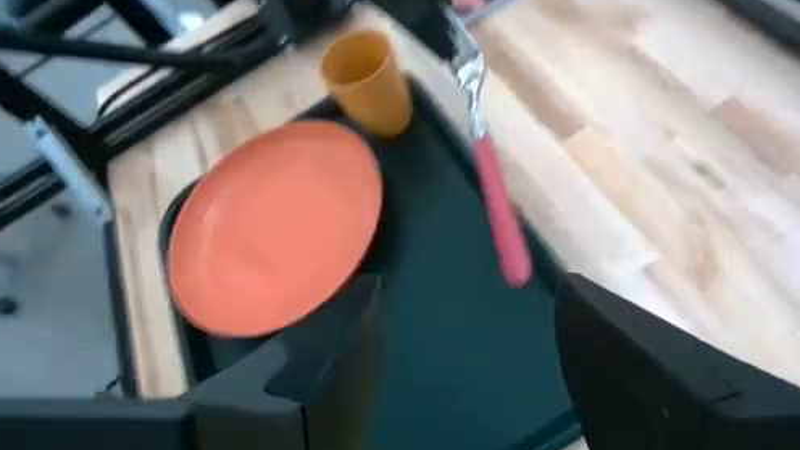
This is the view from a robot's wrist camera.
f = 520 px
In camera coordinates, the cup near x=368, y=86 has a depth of 52 centimetres.
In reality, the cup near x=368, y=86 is 7 centimetres wide.
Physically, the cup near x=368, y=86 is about 12 centimetres in length.
